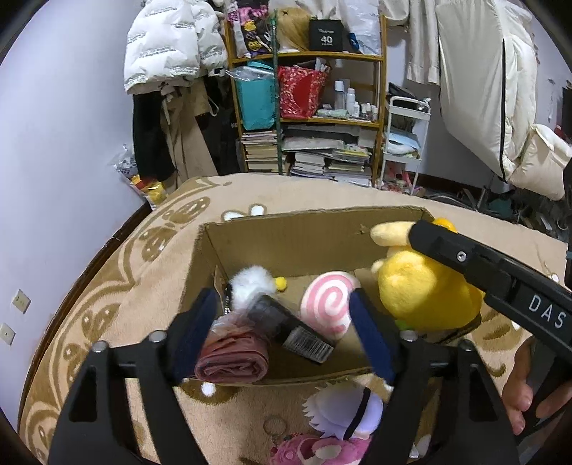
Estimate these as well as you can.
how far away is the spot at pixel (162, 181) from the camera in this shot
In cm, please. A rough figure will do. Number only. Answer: 96
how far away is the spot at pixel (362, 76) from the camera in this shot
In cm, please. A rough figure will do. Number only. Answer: 89
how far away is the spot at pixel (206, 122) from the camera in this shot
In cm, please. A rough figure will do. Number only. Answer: 97
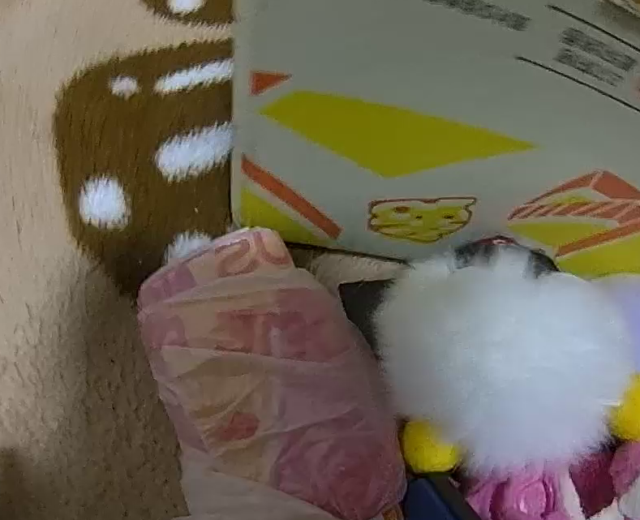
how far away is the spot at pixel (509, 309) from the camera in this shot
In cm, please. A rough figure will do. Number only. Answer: 9
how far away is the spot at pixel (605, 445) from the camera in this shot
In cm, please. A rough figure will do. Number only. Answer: 9
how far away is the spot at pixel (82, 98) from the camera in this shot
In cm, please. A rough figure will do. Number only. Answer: 17
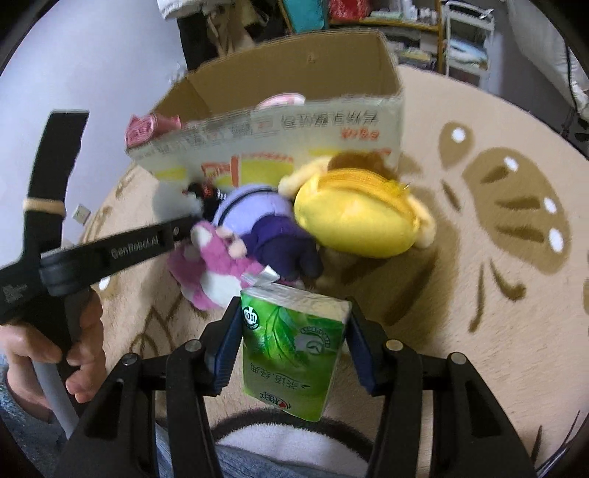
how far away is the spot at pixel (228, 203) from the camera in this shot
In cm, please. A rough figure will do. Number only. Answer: 17
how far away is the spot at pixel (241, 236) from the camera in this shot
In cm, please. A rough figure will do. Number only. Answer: 15
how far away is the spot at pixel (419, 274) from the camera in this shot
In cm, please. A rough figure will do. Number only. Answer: 16
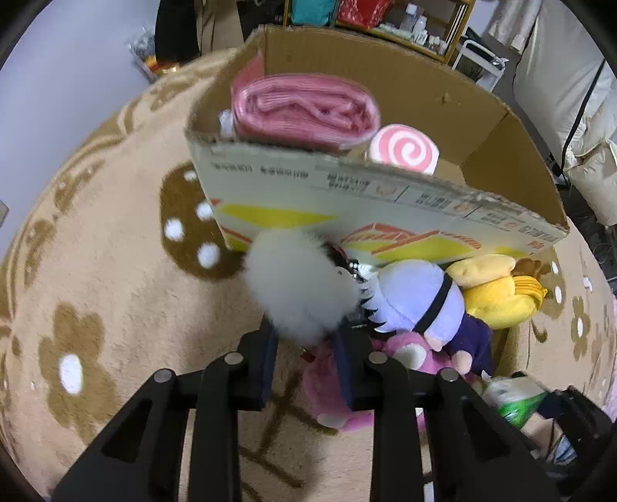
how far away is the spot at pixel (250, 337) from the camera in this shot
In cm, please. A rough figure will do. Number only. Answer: 9
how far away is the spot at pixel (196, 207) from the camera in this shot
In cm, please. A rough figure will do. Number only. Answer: 17
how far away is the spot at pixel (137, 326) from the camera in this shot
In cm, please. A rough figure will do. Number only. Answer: 13
